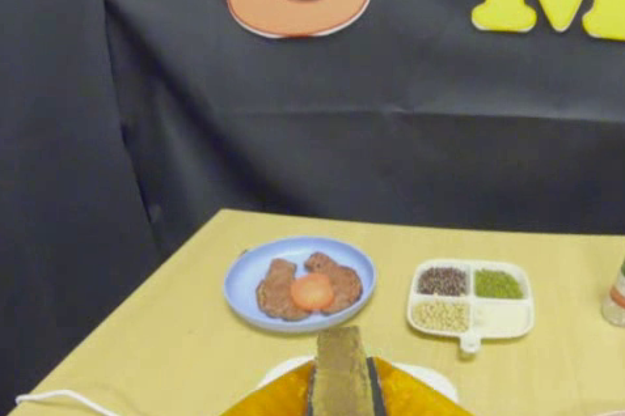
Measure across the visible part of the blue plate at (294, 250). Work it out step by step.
Actual span ≈ 20.6 cm
Edges: (224, 285), (375, 285)
Span in the image = 375 - 224 = 151 px
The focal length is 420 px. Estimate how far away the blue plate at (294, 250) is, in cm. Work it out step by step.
Distance from the camera = focal length × actual span / span in the image = 420 × 20.6 / 151 = 57.3 cm
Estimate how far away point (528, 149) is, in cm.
75.5
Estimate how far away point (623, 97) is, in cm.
68.0
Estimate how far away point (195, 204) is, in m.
0.887
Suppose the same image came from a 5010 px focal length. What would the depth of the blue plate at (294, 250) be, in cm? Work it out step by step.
Distance from the camera = focal length × actual span / span in the image = 5010 × 20.6 / 151 = 683.5 cm
